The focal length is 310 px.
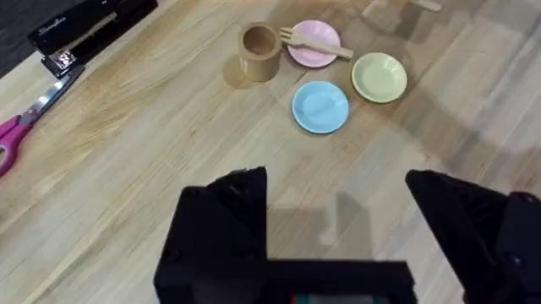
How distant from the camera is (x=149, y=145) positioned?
415 mm

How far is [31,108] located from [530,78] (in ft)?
2.346

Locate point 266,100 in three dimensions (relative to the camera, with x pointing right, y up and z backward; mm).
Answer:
(-2, 77, -439)

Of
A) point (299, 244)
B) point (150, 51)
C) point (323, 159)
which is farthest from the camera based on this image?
point (150, 51)

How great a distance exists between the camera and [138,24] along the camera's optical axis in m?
0.465

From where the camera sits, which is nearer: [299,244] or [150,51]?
[299,244]

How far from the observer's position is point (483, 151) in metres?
0.429

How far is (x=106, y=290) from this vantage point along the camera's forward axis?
366mm

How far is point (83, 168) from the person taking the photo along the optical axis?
40.4 centimetres

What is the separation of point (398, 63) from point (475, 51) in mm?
133

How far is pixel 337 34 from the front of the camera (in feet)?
1.550

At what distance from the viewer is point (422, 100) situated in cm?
44.7

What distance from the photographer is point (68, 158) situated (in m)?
0.407

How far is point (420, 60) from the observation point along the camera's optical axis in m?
0.465

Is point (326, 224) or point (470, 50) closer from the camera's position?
point (326, 224)

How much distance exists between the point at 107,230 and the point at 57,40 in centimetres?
25.2

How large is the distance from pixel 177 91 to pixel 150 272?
242mm

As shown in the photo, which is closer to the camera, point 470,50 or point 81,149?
point 81,149

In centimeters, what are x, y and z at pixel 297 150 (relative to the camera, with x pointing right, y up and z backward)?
(4.0, 0.6, -42.0)

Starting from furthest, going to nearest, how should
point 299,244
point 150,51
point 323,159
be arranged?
point 150,51 → point 323,159 → point 299,244

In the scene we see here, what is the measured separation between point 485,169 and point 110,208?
1.649ft

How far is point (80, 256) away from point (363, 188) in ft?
1.197

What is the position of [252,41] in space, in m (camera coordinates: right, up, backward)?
(-0.021, 0.154, -0.419)
